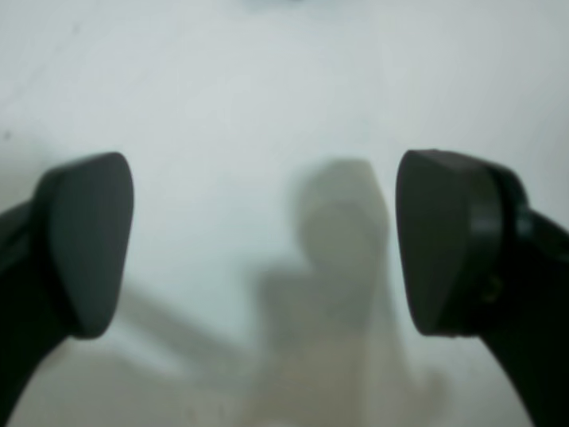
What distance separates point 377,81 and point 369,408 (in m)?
0.102

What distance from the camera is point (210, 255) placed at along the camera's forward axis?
138 mm

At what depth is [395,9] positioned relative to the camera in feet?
0.455

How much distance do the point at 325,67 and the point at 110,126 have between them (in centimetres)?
7.4

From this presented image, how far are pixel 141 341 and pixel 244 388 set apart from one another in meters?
0.036

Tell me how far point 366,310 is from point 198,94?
88 mm

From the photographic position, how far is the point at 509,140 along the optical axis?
0.444ft

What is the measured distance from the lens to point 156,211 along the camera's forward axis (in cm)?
14.1

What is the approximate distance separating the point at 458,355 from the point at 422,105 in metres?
0.078

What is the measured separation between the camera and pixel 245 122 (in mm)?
140

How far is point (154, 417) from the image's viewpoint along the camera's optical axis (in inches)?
5.36

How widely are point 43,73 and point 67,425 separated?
4.61 inches

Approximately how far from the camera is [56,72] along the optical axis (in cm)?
14.5

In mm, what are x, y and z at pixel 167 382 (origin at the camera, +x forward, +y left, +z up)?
(137, 37, -53)

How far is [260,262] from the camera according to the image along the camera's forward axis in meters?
0.137

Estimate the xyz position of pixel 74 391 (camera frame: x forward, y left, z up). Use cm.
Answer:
(13.9, 6.8, -5.7)

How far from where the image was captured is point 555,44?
13.6cm

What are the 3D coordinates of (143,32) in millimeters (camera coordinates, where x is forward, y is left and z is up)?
(144, 48, 61)
